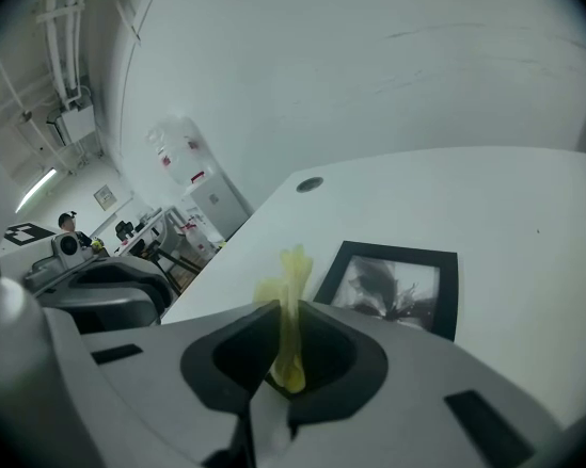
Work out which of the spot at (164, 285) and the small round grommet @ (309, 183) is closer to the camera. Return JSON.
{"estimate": "spot at (164, 285)"}
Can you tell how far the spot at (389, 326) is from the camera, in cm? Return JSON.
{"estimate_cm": 7.3}
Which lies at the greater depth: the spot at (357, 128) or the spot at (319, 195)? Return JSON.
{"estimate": "spot at (357, 128)"}
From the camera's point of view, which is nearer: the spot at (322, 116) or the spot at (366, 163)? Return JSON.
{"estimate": "spot at (366, 163)"}
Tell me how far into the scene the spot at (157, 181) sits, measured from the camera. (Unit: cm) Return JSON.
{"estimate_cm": 165.8}
